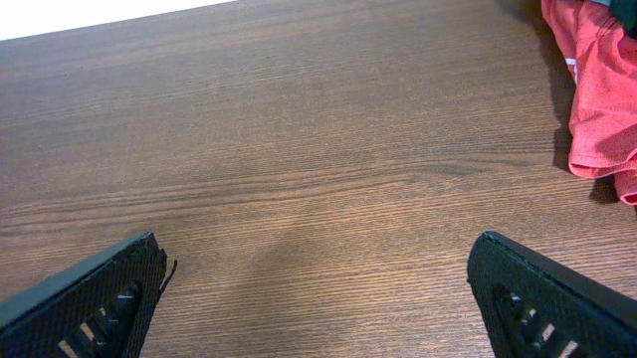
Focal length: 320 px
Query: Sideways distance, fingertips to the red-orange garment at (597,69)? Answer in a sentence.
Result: The lateral shift required before the jaws line up with the red-orange garment at (597,69) is 26 centimeters to the right.
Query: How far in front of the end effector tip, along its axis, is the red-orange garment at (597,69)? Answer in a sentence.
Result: The approach-axis offset between the TCP and the red-orange garment at (597,69) is 24 centimeters.
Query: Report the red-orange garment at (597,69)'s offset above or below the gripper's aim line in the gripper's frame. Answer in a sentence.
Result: The TCP, moving up or down in gripper coordinates to center on the red-orange garment at (597,69), needs to go 4 centimeters up.
